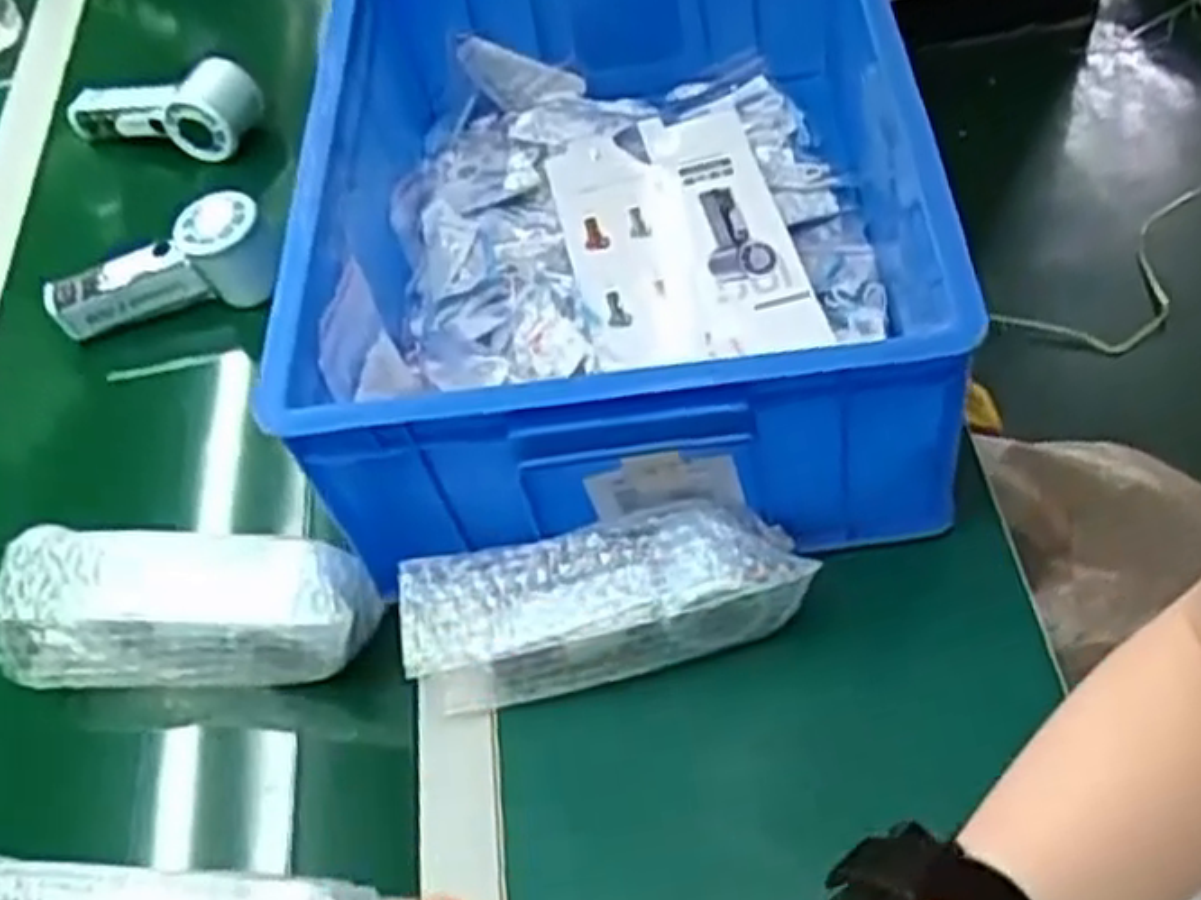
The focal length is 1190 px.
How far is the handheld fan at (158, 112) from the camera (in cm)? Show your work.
Opposite edges: (80, 136), (260, 88)
Physical size ≈ 14.8 cm
Apparent size = √((260 - 80)² + (136 - 88)²) = 186 px
Depth = focal length × physical size / apparent size = 1190 × 14.8 / 186 = 94.7 cm
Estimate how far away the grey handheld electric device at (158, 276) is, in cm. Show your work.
Opposite edges: (42, 293), (275, 245)
Physical size ≈ 16.6 cm
Apparent size = √((275 - 42)² + (293 - 245)²) = 238 px
Depth = focal length × physical size / apparent size = 1190 × 16.6 / 238 = 83.0 cm
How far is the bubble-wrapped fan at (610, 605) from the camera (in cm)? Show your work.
Opposite edges: (401, 654), (821, 563)
Physical size ≈ 22.8 cm
Apparent size = √((821 - 401)² + (654 - 563)²) = 430 px
Depth = focal length × physical size / apparent size = 1190 × 22.8 / 430 = 63.1 cm
